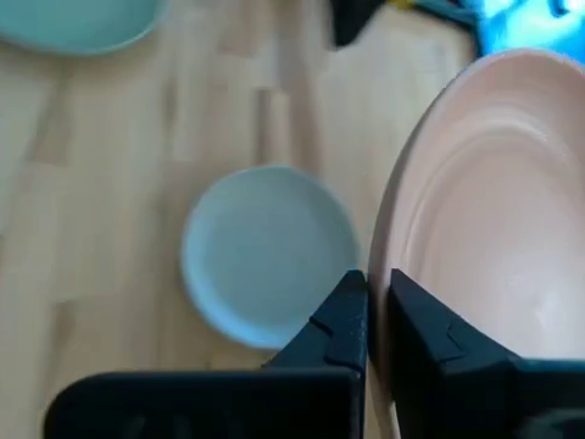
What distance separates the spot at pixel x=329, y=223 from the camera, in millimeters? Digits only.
473
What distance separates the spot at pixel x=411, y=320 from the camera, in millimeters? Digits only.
72
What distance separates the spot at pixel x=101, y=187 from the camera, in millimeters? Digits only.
406
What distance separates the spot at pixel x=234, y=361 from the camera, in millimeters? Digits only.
408
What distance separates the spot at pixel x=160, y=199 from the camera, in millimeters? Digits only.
424
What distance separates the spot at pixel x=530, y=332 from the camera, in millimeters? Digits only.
150
